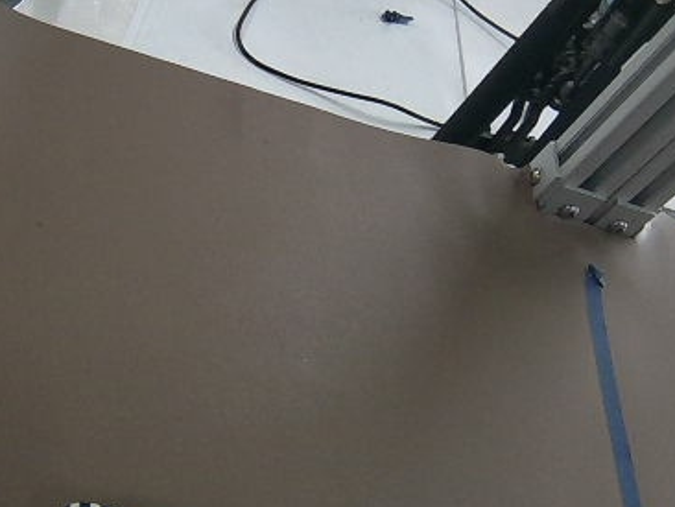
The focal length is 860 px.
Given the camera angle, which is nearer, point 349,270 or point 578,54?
point 349,270

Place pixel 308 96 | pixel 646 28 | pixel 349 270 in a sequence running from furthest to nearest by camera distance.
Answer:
pixel 308 96
pixel 646 28
pixel 349 270

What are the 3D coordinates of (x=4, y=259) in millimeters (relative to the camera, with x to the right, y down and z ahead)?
(-130, 2, 329)

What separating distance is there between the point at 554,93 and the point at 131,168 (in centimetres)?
29.1

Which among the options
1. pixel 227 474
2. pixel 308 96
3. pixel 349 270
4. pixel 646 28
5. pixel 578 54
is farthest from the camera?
pixel 308 96

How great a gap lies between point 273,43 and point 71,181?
1.027 feet

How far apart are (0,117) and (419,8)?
45.9 centimetres

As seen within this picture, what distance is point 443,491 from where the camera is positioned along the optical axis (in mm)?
353

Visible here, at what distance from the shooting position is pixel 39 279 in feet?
1.085

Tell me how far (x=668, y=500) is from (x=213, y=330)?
0.740ft

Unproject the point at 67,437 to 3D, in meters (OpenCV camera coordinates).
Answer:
(-0.097, 0.066, 0.300)

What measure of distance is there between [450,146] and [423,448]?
185 millimetres

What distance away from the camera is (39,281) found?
0.330 metres

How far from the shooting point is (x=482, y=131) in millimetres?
586

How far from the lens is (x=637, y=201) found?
472mm

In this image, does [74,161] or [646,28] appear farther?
[646,28]

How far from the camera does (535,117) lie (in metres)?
0.596

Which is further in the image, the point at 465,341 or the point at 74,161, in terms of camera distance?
the point at 465,341

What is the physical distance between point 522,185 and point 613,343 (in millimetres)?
100

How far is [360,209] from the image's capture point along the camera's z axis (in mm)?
425

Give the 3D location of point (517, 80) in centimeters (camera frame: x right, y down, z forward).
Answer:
(11.1, -10.8, 54.9)

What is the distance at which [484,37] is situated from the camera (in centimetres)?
75.8

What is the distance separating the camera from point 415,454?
0.358m
